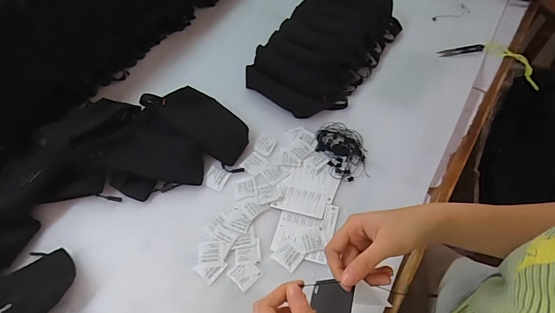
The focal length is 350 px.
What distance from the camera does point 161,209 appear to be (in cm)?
59.3

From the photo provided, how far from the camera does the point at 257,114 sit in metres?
0.69

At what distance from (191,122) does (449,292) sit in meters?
0.53

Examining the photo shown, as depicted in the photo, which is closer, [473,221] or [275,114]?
[473,221]

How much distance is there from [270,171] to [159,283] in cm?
25.6

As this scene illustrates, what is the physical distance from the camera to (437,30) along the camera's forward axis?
855 mm

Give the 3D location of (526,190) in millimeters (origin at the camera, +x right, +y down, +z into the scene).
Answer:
(662, 90, 923)

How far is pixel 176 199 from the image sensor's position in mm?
602

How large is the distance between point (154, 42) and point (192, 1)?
14.9cm

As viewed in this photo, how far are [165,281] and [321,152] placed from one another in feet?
1.11

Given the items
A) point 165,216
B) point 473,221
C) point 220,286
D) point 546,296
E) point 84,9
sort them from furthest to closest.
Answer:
1. point 84,9
2. point 165,216
3. point 220,286
4. point 473,221
5. point 546,296

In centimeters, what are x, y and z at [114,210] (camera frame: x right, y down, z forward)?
(-28.2, 9.4, 59.9)

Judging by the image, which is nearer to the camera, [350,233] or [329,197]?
[350,233]

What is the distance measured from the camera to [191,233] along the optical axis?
0.57 m

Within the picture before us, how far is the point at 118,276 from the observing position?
541 mm

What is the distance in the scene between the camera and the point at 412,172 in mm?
617

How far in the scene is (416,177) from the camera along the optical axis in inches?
24.12

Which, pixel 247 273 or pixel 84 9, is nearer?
pixel 247 273

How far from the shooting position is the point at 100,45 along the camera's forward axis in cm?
72.5

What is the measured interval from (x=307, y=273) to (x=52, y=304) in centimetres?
37.8

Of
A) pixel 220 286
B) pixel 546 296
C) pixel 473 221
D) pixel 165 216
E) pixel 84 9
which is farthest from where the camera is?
pixel 84 9

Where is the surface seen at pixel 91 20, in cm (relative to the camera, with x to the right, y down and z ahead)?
(-37.0, -27.1, 69.0)
